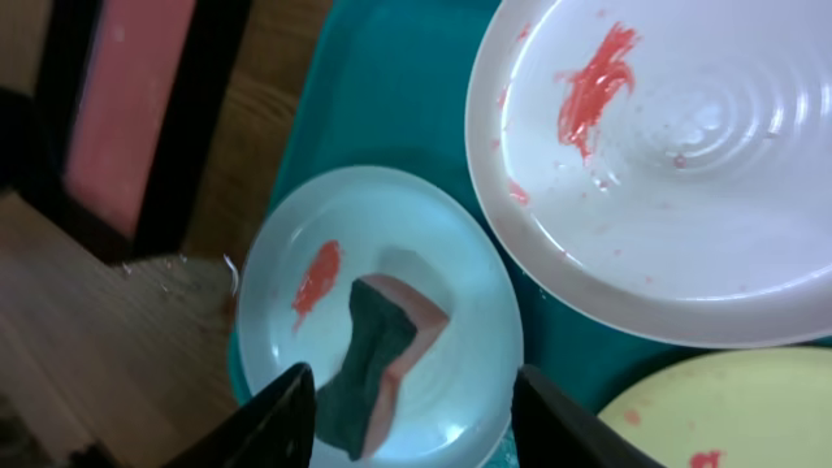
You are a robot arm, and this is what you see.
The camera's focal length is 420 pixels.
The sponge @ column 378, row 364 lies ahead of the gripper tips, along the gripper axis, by 0.105 m.
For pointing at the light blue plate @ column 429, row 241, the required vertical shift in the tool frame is down.
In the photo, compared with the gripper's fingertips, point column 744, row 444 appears lower.
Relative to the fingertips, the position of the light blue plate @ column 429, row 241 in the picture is higher.
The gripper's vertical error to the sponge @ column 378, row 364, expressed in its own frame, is 0.087 m down.
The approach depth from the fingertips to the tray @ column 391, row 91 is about 0.198 m.
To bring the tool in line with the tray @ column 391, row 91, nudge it left.
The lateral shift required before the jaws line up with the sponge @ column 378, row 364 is 0.018 m left.
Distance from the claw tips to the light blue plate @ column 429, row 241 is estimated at 0.150 m.
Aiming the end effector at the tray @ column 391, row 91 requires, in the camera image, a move up.
